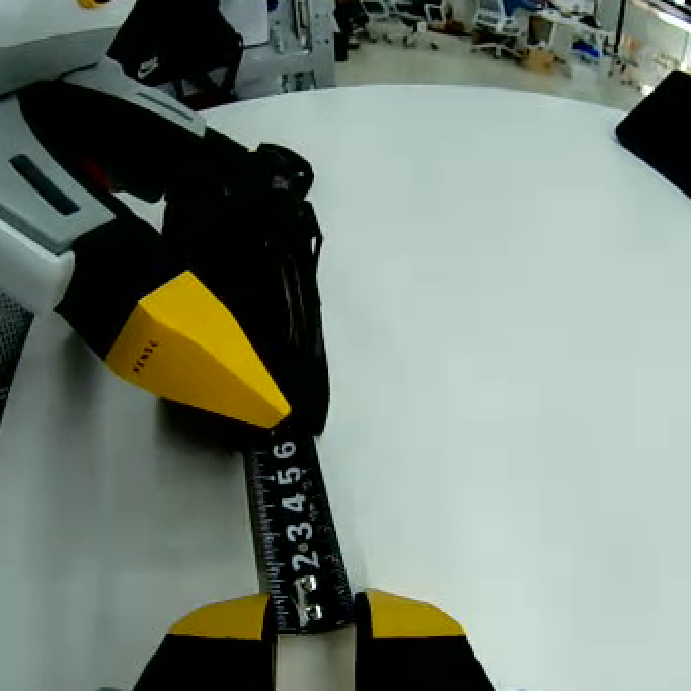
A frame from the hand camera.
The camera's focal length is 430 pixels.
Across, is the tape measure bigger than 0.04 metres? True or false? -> False
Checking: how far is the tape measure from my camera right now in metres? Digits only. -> 0.110
